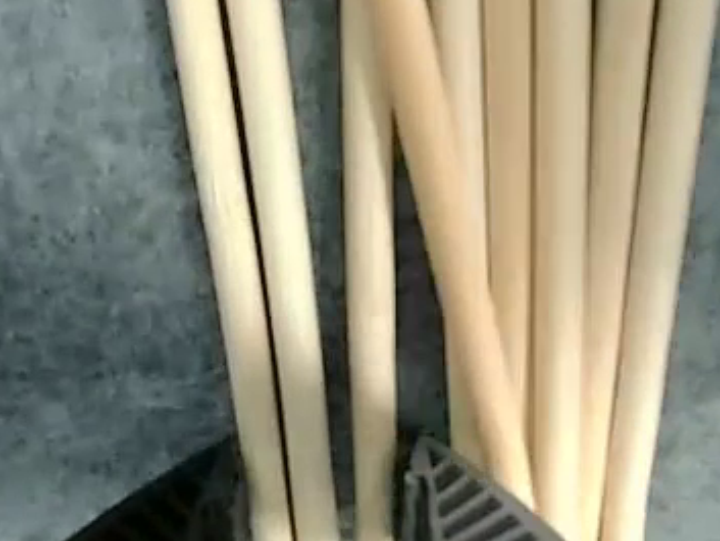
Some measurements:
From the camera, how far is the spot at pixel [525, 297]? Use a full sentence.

The estimated depth of the spot at pixel [525, 297] from the camera is 111 millimetres.

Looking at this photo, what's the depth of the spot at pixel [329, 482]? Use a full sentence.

By my estimate, the spot at pixel [329, 482] is 119 millimetres from the camera.

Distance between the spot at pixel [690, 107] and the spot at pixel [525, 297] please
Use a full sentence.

From the spot at pixel [690, 107] to the spot at pixel [525, 297] it is 27 millimetres.

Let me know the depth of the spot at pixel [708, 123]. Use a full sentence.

The image puts the spot at pixel [708, 123] at a depth of 104 millimetres.

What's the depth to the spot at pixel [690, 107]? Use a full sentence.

The spot at pixel [690, 107] sits 102 millimetres from the camera.

